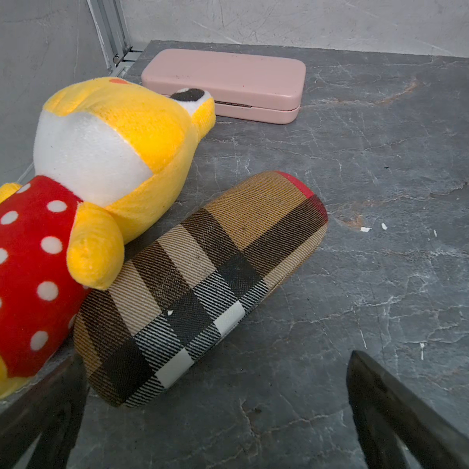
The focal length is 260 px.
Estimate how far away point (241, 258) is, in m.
0.141
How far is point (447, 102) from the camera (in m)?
0.266
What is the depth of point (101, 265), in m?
0.112
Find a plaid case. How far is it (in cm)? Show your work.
Position in the image: (199, 284)
Opposite edges: (157, 239), (235, 326)
Apparent size = sqrt((235 - 157)^2 + (326 - 239)^2) = 117 px
True size: about 5.9 cm
Distance from the camera = focal length * true size / apparent size = 260 * 5.9 / 117 = 13.1 cm
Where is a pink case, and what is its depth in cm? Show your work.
Position in the image: (224, 83)
Opposite edges: (141, 75), (302, 93)
Apparent size = sqrt((302 - 141)^2 + (93 - 75)^2) = 162 px
True size: about 15.7 cm
Distance from the camera = focal length * true size / apparent size = 260 * 15.7 / 162 = 25.2 cm
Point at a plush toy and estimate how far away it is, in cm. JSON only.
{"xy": [25, 243], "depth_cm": 11.5}
